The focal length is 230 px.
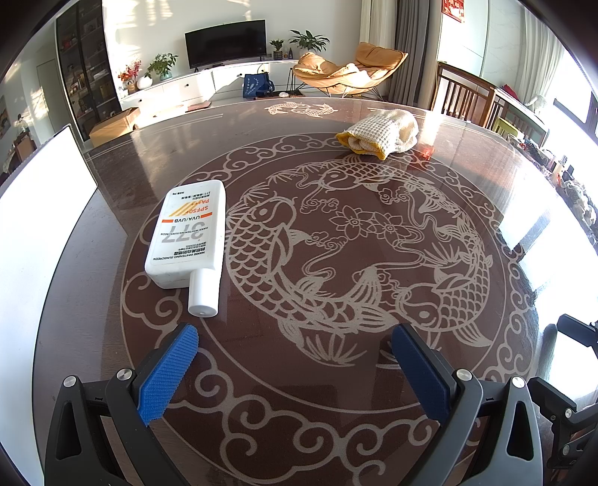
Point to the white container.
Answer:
(45, 209)

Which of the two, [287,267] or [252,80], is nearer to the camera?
[287,267]

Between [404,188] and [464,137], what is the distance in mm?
315

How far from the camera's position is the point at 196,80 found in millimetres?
1775

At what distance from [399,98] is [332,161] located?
2.579 metres

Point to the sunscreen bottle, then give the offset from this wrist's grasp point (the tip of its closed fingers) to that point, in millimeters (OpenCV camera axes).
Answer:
[186, 233], offset (-67, -51, 4)

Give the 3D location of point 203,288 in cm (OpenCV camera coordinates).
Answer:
(-4.6, 1.5, 11.0)

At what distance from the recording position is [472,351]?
0.101m

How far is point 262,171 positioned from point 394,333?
0.171 m

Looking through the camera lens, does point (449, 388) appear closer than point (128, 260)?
Yes

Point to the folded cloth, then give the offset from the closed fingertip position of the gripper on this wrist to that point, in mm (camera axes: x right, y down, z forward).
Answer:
[379, 133], offset (87, -161, 63)

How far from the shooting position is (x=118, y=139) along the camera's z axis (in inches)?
12.53

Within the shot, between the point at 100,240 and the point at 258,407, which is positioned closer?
the point at 258,407

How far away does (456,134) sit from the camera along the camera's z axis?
12.30 inches

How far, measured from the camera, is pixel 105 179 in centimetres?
22.1

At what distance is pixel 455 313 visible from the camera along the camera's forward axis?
0.117 metres

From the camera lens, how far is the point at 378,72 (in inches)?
50.42

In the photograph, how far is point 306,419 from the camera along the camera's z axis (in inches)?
3.48

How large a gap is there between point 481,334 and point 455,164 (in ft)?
0.766

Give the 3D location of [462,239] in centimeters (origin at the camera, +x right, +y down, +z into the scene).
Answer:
(14.1, -1.7, 15.3)
